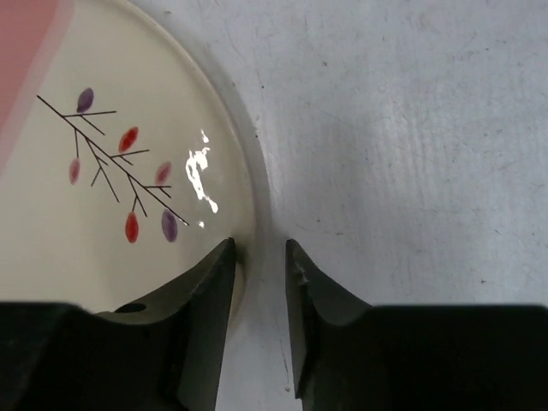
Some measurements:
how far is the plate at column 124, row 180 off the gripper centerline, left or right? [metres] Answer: 0.066 m to the left
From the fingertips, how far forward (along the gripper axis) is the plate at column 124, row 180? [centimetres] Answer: 3.1 cm
